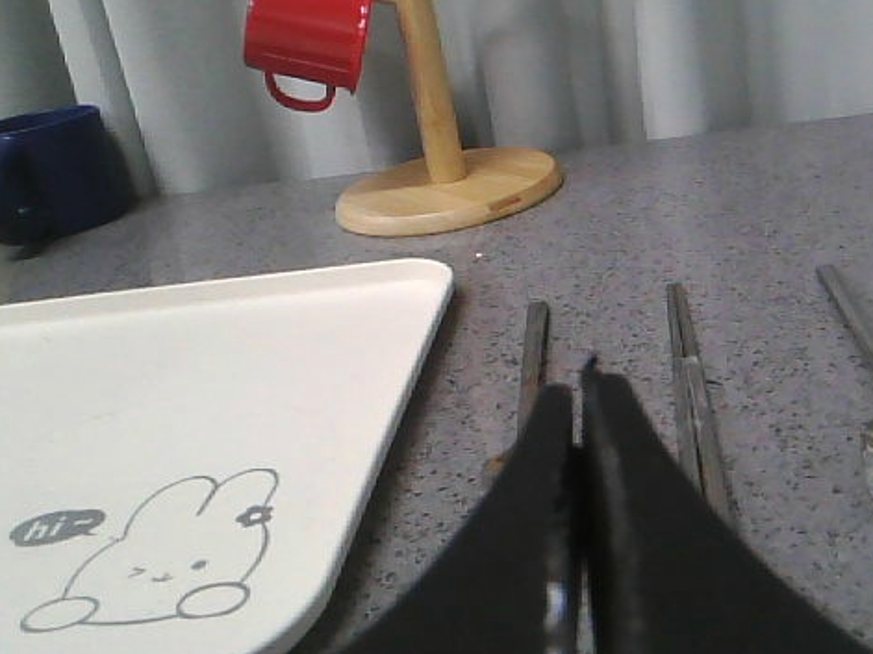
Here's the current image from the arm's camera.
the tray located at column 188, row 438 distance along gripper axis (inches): 7.9
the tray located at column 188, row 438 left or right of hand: left
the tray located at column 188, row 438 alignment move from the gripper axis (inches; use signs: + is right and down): (-5.9, 5.5)
